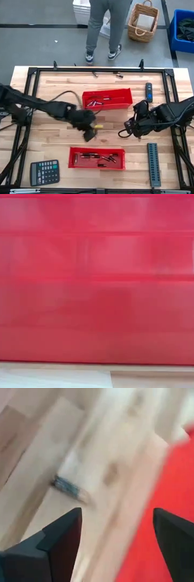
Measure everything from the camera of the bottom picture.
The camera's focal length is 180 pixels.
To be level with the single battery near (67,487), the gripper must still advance 10.6 centimetres.
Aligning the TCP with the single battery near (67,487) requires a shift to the left.
